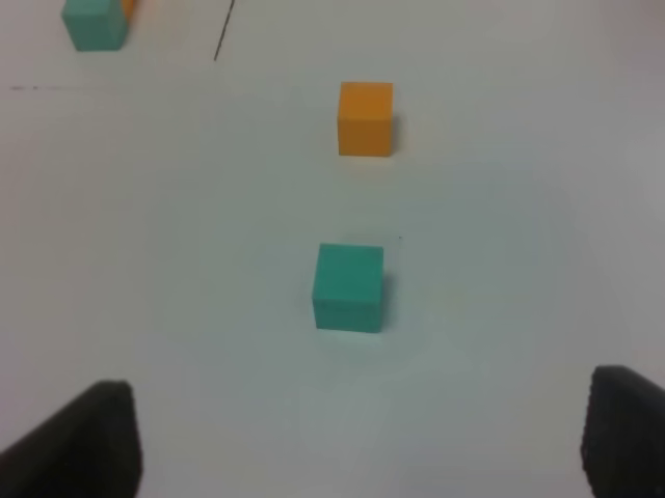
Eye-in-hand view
For my lab report, what is the width of the orange block located at (366,103), in centimeters? Roughly is fine.
4 cm
Find the true width of the teal cube located at (347,295). Give it in centimeters. Roughly is fine.
4 cm
Which of the teal block located at (96,23) and the orange block located at (366,103) is the camera farther from?
the teal block
how far away is the teal block located at (96,23) from the teal cube located at (347,295)
Give it in centimeters. Roughly is fine.
36 cm
